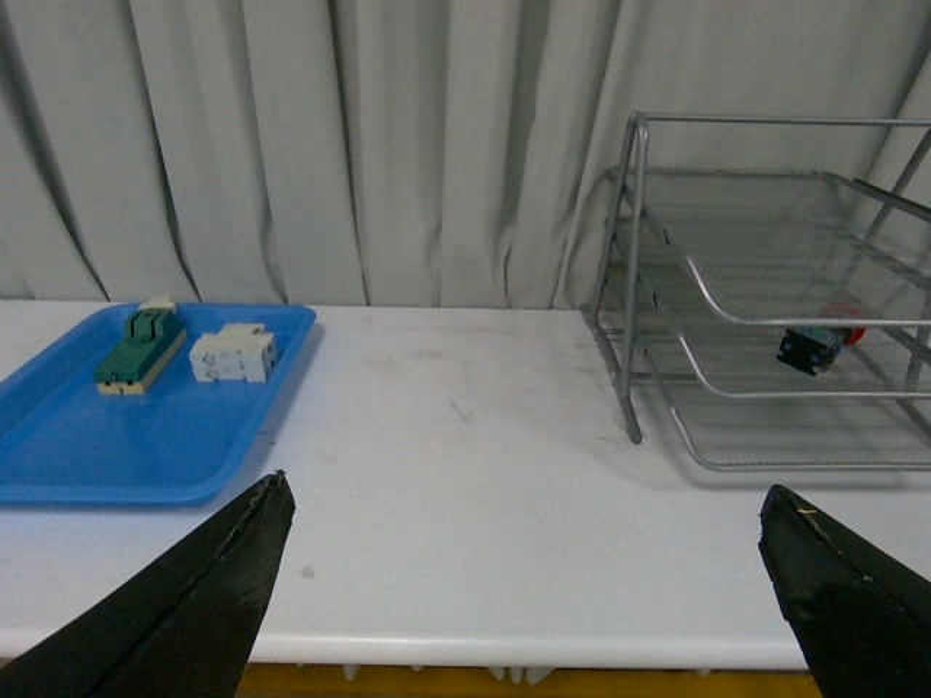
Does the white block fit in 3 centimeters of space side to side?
no

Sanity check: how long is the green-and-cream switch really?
11.9 centimeters

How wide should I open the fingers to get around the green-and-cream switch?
5.4 centimeters

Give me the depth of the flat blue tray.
51.4 centimeters

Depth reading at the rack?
53.2 centimeters

